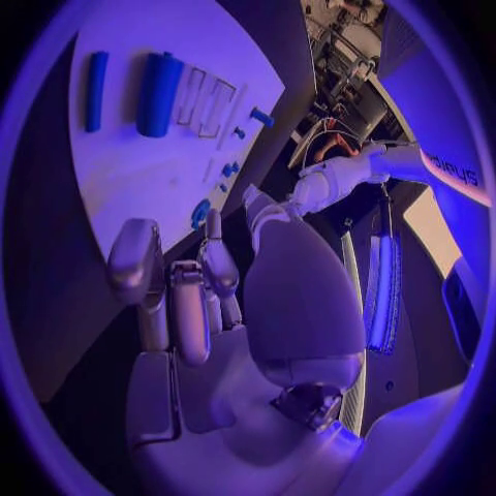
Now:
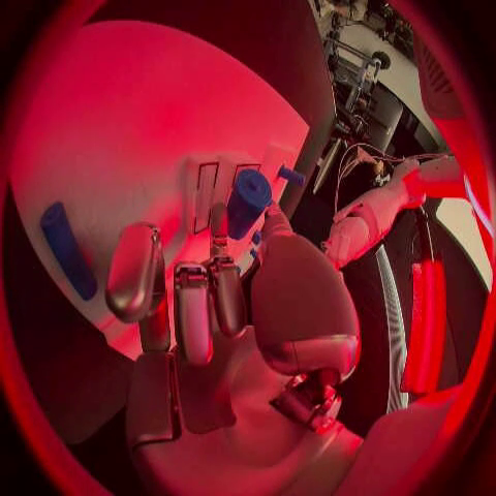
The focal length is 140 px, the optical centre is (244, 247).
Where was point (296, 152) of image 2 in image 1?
[270, 104]
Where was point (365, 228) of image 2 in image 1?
[326, 186]
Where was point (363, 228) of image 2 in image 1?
[324, 185]
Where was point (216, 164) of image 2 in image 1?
[203, 73]
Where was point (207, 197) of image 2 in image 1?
[192, 95]
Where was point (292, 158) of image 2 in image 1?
[266, 107]
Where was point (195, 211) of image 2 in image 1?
[183, 103]
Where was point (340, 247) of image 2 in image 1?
[302, 195]
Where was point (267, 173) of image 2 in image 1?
[241, 107]
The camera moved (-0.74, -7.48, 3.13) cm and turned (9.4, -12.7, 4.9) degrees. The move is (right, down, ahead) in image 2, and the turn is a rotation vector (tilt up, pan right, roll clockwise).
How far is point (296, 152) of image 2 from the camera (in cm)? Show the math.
Match in image 1: (270, 104)
Lens distortion: too large to triangulate
Depth by eye ≈ 25.5 cm
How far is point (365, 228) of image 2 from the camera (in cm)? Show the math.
Match in image 1: (326, 186)
Lens distortion: too large to triangulate
Depth by eye ≈ 27.8 cm
